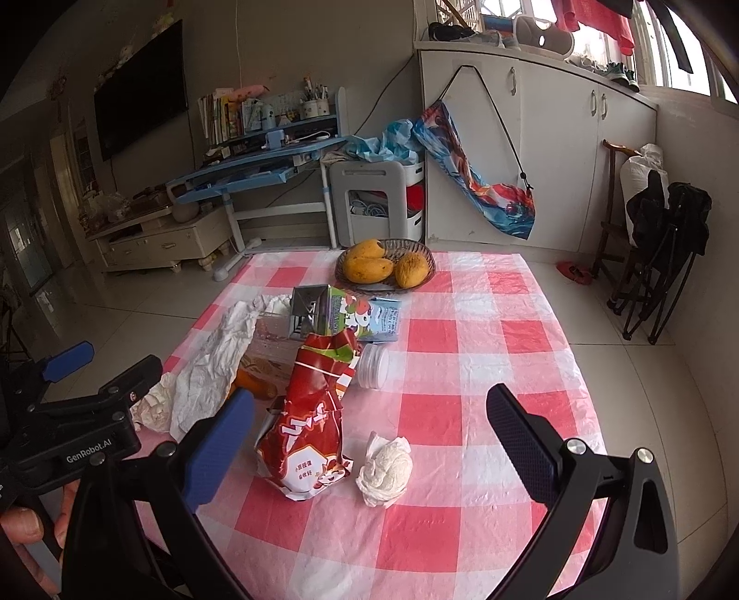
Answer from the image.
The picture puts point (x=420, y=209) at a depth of 117.2 cm.
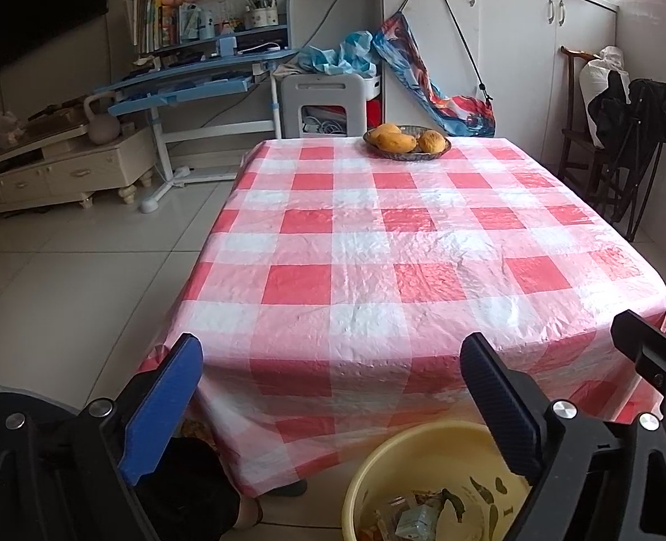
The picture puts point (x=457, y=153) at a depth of 53.5 cm.
